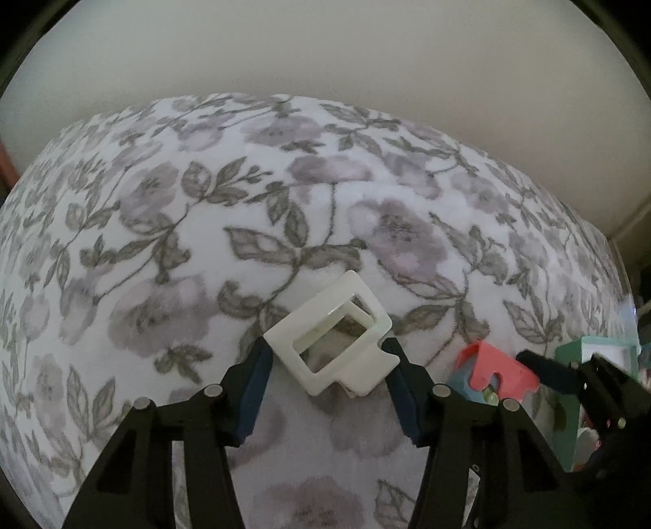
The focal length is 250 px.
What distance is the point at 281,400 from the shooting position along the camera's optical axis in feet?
0.38

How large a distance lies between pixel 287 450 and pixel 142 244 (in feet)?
0.53

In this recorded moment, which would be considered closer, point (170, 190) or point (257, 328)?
point (257, 328)

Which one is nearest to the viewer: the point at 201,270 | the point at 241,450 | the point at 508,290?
the point at 241,450

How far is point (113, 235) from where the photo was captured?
14.3 centimetres

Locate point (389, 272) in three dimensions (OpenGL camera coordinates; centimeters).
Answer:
(4.2, 0.5, -15.5)

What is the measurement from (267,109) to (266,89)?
7.4cm

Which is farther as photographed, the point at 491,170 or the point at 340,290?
the point at 491,170

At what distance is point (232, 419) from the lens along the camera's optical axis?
0.219ft

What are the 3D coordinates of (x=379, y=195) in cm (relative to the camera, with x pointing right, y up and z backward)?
(4.3, 6.5, -18.3)

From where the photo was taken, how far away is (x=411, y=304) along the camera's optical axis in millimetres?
147

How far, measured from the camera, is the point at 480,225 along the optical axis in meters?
0.19

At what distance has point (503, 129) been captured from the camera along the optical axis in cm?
24.0

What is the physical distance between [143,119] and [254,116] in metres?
0.17

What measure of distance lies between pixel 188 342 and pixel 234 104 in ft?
0.89

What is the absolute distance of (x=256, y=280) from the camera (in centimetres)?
14.2

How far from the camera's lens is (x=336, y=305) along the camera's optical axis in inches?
4.29

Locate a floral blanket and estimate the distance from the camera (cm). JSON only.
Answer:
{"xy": [171, 228], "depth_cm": 15.1}
